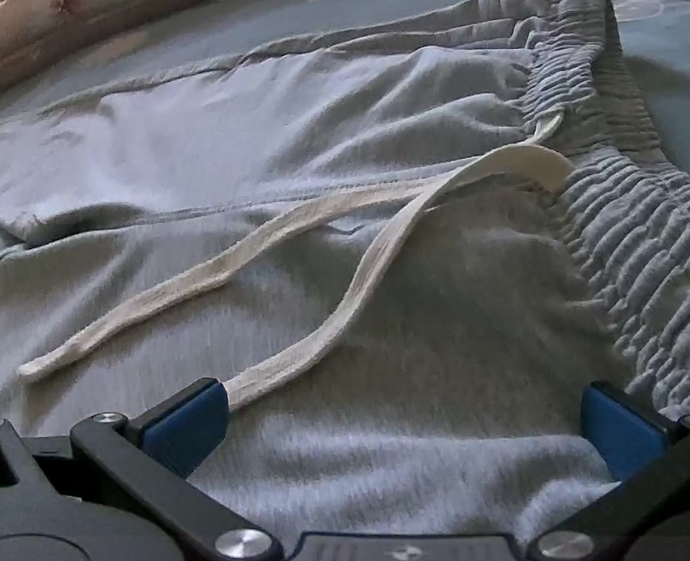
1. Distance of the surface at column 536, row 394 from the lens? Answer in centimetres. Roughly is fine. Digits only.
14
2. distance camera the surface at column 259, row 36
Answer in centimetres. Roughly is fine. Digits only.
51
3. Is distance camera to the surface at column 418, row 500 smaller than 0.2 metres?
Yes
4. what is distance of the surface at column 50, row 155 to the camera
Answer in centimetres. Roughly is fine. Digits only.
45
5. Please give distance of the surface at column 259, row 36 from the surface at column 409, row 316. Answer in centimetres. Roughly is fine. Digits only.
44
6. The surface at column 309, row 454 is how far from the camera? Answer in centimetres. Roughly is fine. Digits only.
15
